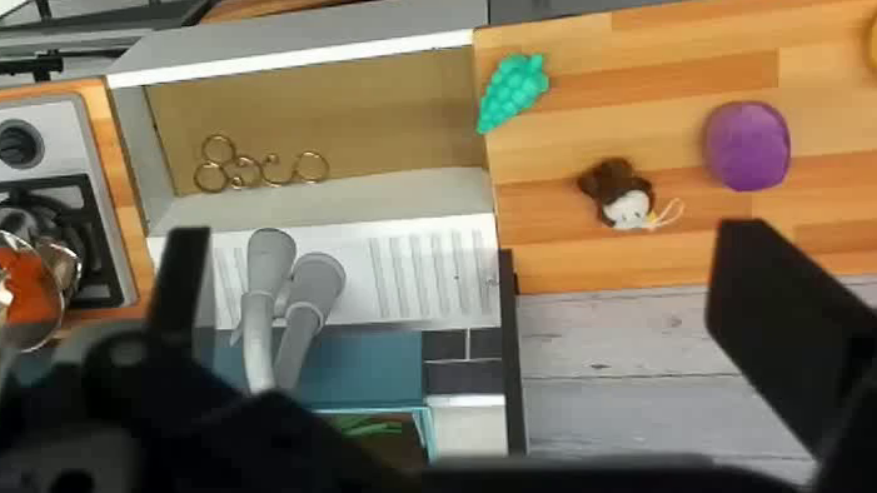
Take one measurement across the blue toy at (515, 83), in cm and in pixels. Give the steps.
Real span ≈ 7.4 cm
Edge pixels: (476, 123), (542, 57)
Span in pixels = √((542 − 476)² + (123 − 57)²) = 93 px
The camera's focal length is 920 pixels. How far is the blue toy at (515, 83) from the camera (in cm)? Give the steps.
Depth = focal length × real span / span in pixels = 920 × 7.4 / 93 = 73.2 cm
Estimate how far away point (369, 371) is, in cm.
80.5
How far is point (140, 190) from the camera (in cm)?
89.9
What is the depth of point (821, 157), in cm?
71.2
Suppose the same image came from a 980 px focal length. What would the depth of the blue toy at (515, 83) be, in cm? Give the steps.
Depth = focal length × real span / span in pixels = 980 × 7.4 / 93 = 78.0 cm
